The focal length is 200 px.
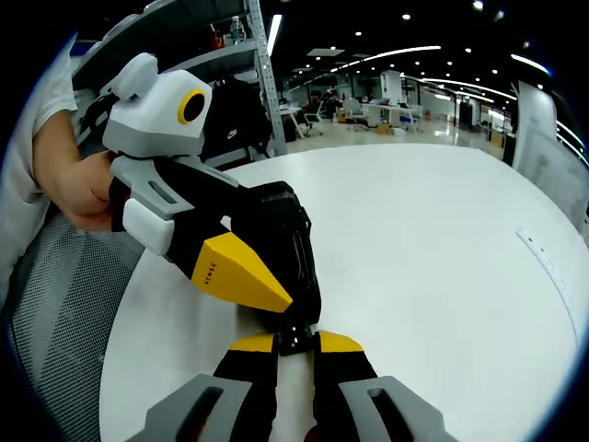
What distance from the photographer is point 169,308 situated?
0.553 feet

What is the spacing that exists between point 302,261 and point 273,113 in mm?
956

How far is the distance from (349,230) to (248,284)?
0.556 ft

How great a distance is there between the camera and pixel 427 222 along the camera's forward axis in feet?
0.697

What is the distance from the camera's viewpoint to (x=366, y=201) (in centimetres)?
27.4

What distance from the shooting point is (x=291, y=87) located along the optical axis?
468.5 centimetres

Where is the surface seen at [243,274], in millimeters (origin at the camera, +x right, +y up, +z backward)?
(-23, -17, -80)

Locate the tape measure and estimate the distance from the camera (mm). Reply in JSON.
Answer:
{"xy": [295, 339], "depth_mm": 114}

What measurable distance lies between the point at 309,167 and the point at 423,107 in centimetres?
599.3

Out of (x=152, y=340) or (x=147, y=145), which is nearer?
(x=147, y=145)

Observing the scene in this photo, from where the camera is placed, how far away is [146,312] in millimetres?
163

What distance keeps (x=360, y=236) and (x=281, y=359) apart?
15.7 centimetres

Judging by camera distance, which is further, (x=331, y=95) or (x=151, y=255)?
(x=331, y=95)

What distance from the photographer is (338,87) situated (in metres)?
4.738

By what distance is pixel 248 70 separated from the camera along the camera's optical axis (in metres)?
1.058

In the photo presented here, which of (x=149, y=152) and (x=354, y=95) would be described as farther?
(x=354, y=95)

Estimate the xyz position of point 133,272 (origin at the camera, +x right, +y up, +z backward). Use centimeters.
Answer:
(-25.6, -6.0, -22.2)

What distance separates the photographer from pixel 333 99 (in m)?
4.566
